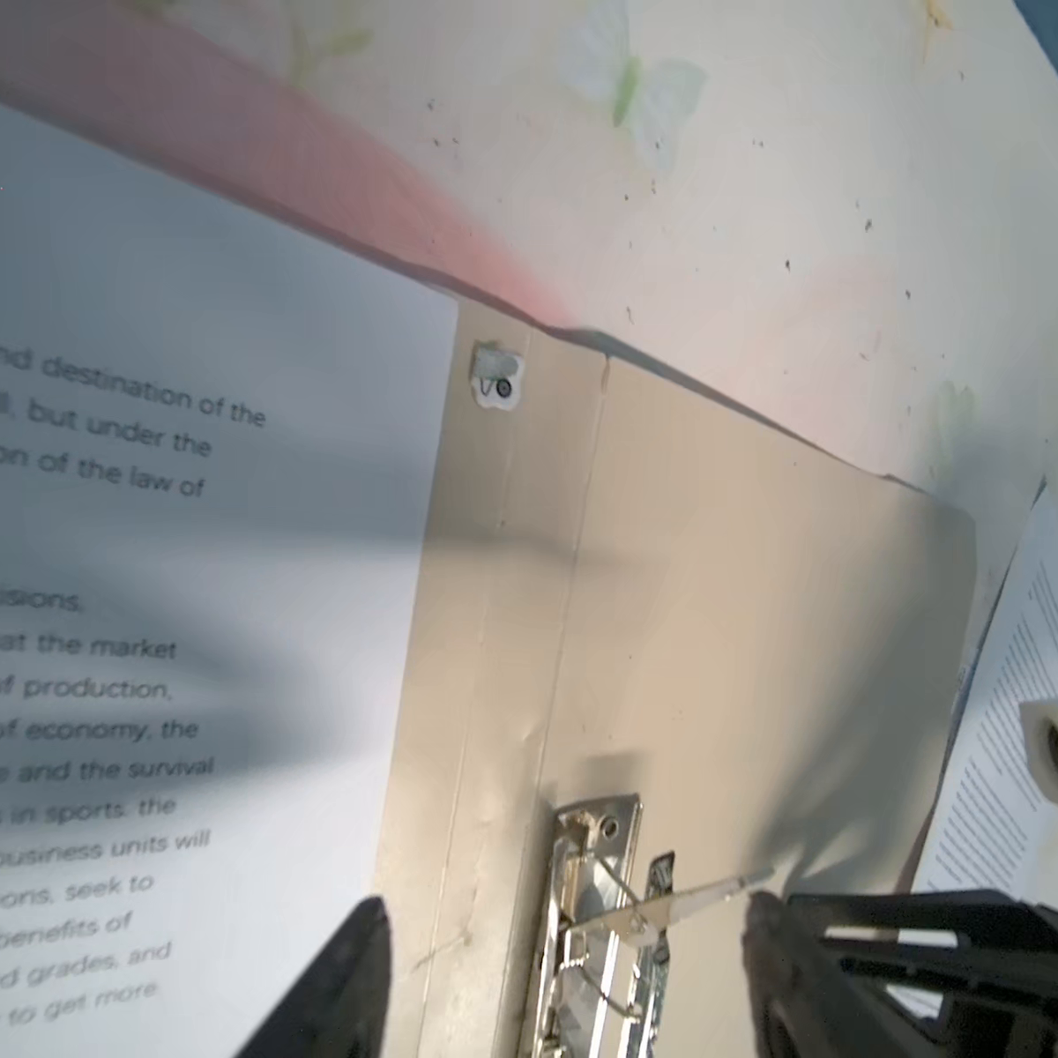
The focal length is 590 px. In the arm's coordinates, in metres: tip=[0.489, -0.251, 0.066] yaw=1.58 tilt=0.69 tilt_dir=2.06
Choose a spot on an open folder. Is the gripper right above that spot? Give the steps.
Open folder: pixel (748, 597)
Spot straight below the gripper: (435, 792)
Gap right in the picture ~ 0.108 m
Gap up in the picture ~ 0.027 m
Picture right, in the arm's axes = (cos(yaw), sin(yaw)) = (cos(1.58), sin(1.58)) = (-0.009, 1.000)
Picture up, in the arm's axes = (-sin(yaw), cos(yaw)) = (-1.000, -0.009)
Move = gap right * picture right + gap up * picture up = 0.108 * (-0.009, 1.000) + 0.027 * (-1.000, -0.009) = (-0.028, 0.108) m
Goal = tip + move = (0.489, -0.251) + (-0.028, 0.108) = (0.461, -0.143) m
Length of the move = sqrt((-0.028)**2 + 0.108**2) = 0.112 m
Lined up (within 0.02 m)? 0.112 >= 0.02, so no
